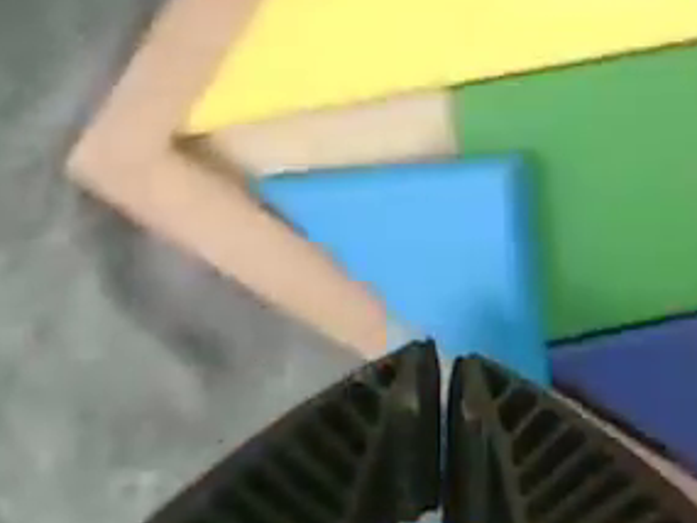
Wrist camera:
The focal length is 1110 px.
What distance is the green square at (615, 179) from the camera at?
Answer:
The camera is 0.150 metres from the green square at (615, 179).
I'm trying to tell which is farther from the camera, the point at (632, 494) or the point at (233, 177).
Answer:
the point at (233, 177)
For this image, is the point at (167, 230) less than 0.4 metres away from the camera? Return a boolean.
Answer:
True
The light blue triangle at (419, 252) is how far from the camera?
Answer:
About 0.150 metres.
Along the viewing direction, how far away is the point at (610, 323)?
Answer:
Its depth is about 0.154 metres.
Tell me the distance between the camera and the point at (416, 292).
Answer:
Depth: 0.152 metres.
